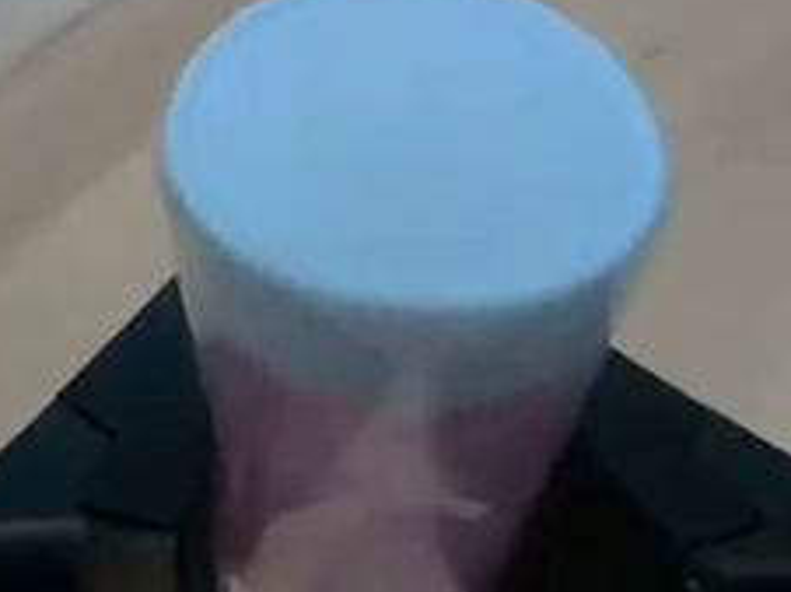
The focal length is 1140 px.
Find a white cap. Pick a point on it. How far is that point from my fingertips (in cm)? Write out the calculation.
Where the fingertips would meet: at (349, 337), depth: about 11.0 cm
White cap: at (411, 288), depth: about 5.5 cm
Forward = object depth - fingertip depth = 5.5 - 11.0 = -5.5 cm
Right of the fingertips: about -0.2 cm
Down from the fingertips: about -1.2 cm
Straight-line distance = sqrt(forward^2 + right^2 + down^2) = sqrt((-5.5)^2 + (-0.2)^2 + (-1.2)^2) = 5.6 cm
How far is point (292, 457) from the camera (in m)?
0.067
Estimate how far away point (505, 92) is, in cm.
6.3
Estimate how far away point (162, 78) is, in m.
0.294
